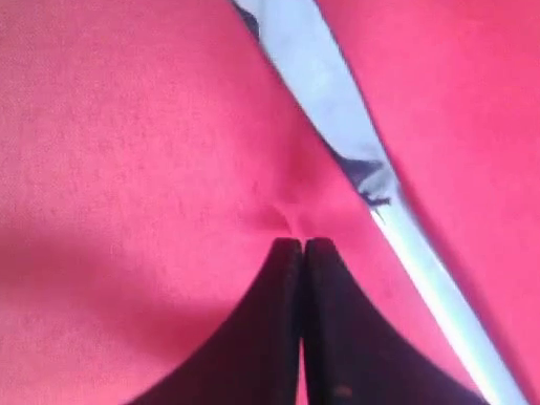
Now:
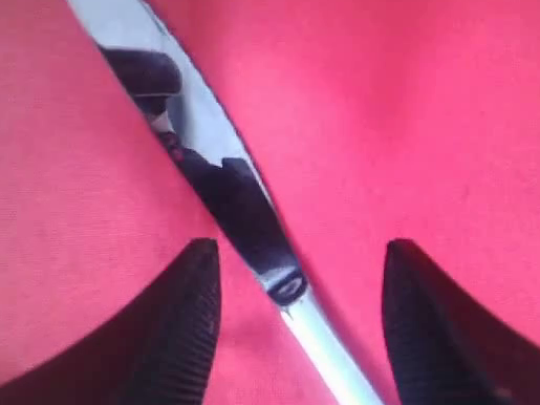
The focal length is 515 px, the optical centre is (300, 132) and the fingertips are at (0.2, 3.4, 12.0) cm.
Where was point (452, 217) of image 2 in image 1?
out of view
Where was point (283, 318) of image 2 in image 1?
[373, 218]
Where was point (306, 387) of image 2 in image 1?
[395, 287]
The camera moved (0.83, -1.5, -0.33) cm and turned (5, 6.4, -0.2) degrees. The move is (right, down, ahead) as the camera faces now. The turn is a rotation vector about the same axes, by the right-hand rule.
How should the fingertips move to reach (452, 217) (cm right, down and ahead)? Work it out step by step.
Match in image 1: out of view, so can't triangulate
Depth by eye ≈ 14.7 cm
Right of the camera = (x − centre x) × depth ÷ focal length = (452 − 300) × 14.7 ÷ 515 = 4.3 cm
Down from the camera = (y − centre y) × depth ÷ focal length = (217 − 132) × 14.7 ÷ 515 = 2.4 cm
Offset = (right, down, depth) − fingertips = (4.3, 2.4, 14.7) − (0.2, 3.4, 12.0) = (4.1, -1.0, 2.7) cm
Between the fingers? no
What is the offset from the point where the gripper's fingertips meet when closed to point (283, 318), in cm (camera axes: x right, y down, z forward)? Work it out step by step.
Match in image 1: (373, 218)
Lens distortion: small
Without the rotation = (373, 218) rotated by (-5, -6.4, 0.2) degrees = (315, 264)
Shift in y = 264 − 318 = -54 px
Pixels from centre = 264 − 132 = 132 px
Depth = (focal length × move down − pixels from centre × move ahead) ÷ shift = (515 × (-1.5) − 132 × (-0.33)) ÷ (-54) = (-772.5 − (-43.56)) ÷ (-54) = -728.94 ÷ (-54) = 13.5 cm
Right of the camera = (x − centre x) × depth ÷ focal length = (283 − 300) × 13.5 ÷ 515 = -0.4 cm
Down from the camera = (y − centre y) × depth ÷ focal length = (318 − 132) × 13.5 ÷ 515 = 4.9 cm
Offset = (right, down, depth) − fingertips = (-0.4, 4.9, 13.5) − (0.2, 3.4, 12.0) = (-0.6, 1.5, 1.5) cm
Between the fingers? no
